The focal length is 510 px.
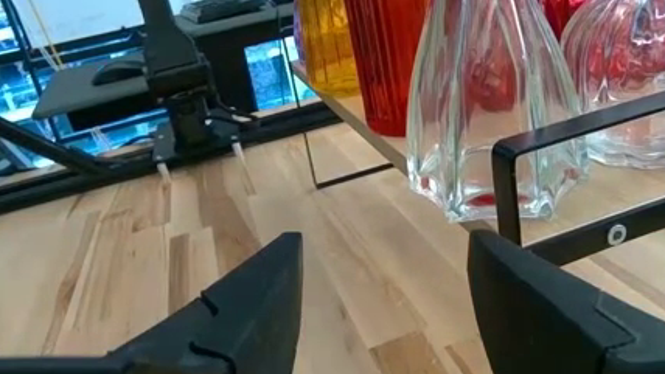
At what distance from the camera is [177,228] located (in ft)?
1.814

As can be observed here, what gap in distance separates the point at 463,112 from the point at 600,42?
0.061 meters

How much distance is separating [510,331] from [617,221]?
3.86 inches

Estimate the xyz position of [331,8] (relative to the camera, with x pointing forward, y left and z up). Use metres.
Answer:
(0.339, 0.000, 0.122)

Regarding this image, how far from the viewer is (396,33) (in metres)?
0.244

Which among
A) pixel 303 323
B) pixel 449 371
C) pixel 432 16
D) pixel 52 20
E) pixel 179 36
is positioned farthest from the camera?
pixel 52 20

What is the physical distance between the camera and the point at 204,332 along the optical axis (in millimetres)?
65

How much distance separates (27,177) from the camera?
76.2 centimetres

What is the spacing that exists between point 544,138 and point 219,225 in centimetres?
44.1

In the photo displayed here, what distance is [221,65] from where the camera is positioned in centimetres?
112.7

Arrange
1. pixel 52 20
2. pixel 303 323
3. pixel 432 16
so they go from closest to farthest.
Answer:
pixel 432 16 < pixel 303 323 < pixel 52 20

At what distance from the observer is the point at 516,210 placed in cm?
14.8

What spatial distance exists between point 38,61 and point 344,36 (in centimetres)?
344.6

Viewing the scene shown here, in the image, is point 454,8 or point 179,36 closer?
point 454,8

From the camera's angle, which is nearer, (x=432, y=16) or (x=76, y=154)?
(x=432, y=16)

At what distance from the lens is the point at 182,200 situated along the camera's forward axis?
617mm

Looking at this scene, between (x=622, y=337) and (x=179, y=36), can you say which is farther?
(x=179, y=36)

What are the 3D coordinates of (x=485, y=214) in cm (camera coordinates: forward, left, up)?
(17.5, -5.3, -1.0)

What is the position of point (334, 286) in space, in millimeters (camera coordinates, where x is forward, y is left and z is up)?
(406, -2, -79)

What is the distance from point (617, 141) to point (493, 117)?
1.88 inches

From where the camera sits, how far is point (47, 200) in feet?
2.320

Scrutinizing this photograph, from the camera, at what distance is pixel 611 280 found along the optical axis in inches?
13.75

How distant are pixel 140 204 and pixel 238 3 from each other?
2.356ft
